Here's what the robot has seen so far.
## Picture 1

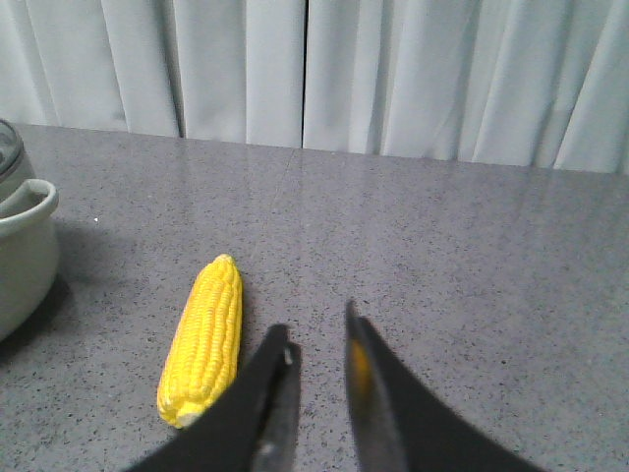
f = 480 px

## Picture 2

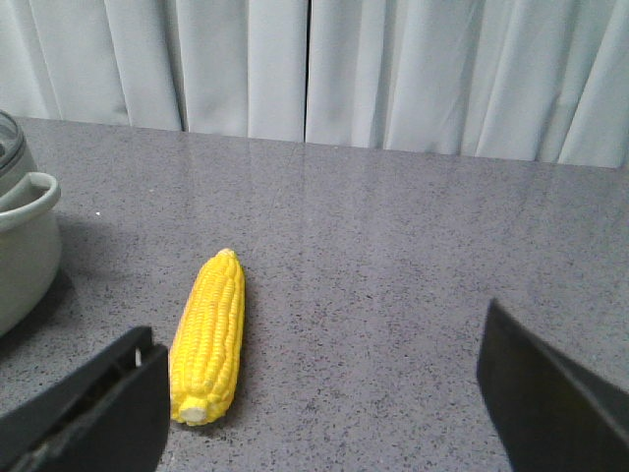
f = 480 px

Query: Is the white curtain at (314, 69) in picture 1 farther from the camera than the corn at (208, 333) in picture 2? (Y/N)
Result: Y
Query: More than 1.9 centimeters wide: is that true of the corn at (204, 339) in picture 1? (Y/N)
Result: Y
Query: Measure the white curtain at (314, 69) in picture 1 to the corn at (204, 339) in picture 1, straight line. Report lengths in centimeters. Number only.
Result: 48.0
